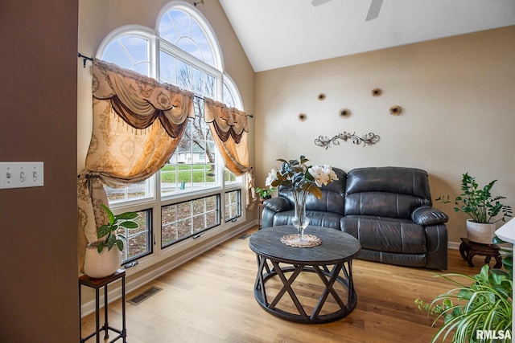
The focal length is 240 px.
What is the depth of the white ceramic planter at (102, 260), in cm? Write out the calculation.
Edges: (84, 262), (121, 262)
True size: about 24.4 cm
Size in the image = 121 - 84 = 37 px
Depth = focal length * true size / size in the image = 240 * 24.4 / 37 = 158.3 cm
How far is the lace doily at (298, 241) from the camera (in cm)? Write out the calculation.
Edges: (280, 240), (321, 240)
True size: about 37.4 cm
Size in the image = 321 - 280 = 41 px
Depth = focal length * true size / size in the image = 240 * 37.4 / 41 = 218.9 cm
